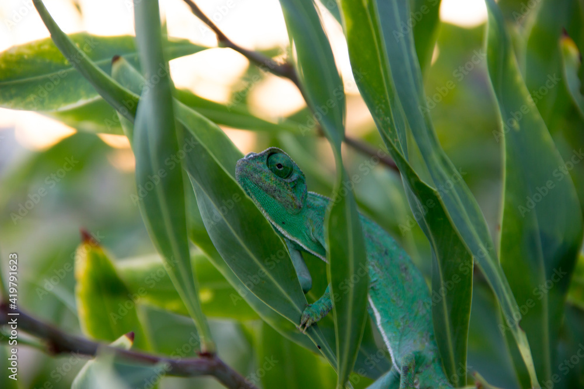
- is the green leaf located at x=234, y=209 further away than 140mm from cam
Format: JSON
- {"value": true}
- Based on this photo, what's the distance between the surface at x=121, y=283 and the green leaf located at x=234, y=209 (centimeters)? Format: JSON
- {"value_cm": 8.8}
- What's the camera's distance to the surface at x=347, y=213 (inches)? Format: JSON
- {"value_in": 7.2}
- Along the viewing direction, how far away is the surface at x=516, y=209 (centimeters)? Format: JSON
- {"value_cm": 23.2}
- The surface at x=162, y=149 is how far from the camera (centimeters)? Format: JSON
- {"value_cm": 17.5}
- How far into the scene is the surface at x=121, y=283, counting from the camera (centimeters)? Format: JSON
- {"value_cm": 25.3}
